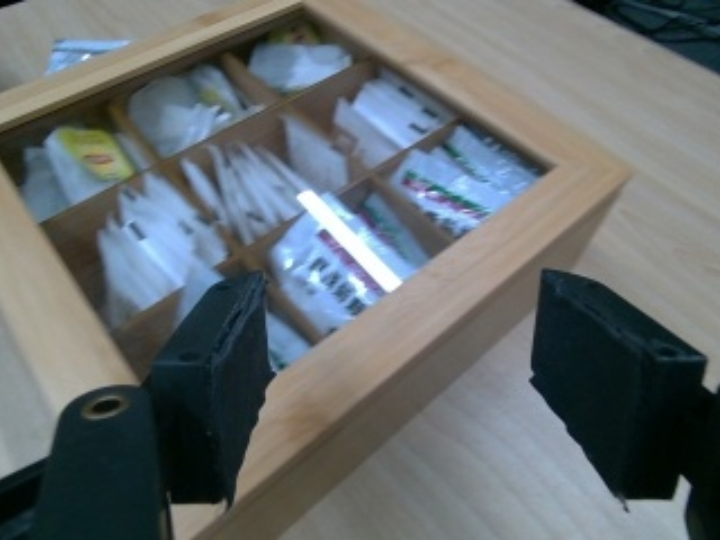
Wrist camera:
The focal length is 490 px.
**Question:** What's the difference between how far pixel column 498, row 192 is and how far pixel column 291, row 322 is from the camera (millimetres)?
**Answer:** 31

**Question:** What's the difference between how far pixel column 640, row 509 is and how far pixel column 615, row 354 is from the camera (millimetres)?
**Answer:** 140

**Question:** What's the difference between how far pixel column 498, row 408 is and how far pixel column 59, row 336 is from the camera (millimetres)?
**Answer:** 71

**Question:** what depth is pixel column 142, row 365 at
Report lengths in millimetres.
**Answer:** 183

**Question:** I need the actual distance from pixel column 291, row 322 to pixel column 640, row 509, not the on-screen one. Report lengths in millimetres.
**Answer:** 174

